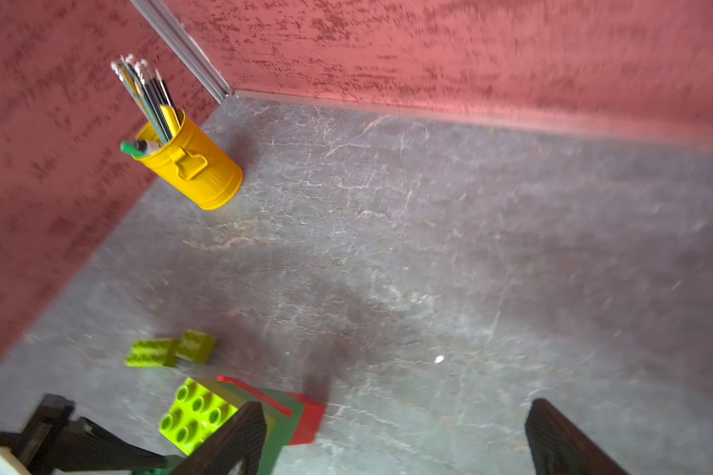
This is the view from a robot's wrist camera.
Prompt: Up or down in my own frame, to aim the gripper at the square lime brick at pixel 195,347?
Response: Down.

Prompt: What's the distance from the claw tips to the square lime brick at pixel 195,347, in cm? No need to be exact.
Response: About 35 cm.

